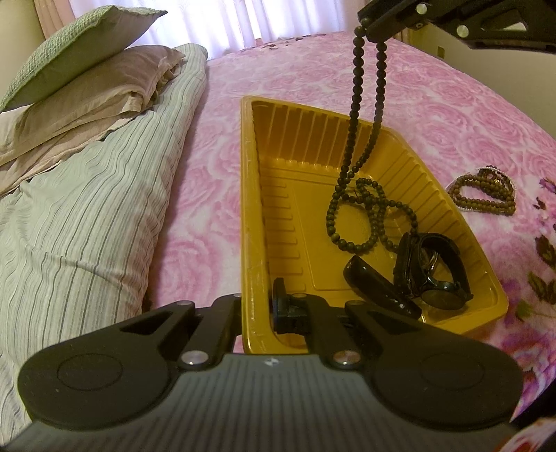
Need to know if the surface at (381, 255) is further from the camera than the surface at (312, 13). Return a boolean. false
The surface at (185, 150) is less than 66 centimetres from camera, true? Return a boolean. true
Does the surface at (254, 36) appear deeper in the image than the surface at (393, 207)? Return a boolean. true
Say which is more distant from the camera: the surface at (457, 275) or the surface at (132, 180). the surface at (132, 180)
Could you tell me how far apart the surface at (132, 180) and the surface at (381, 255) really are? roughly 30.2 centimetres
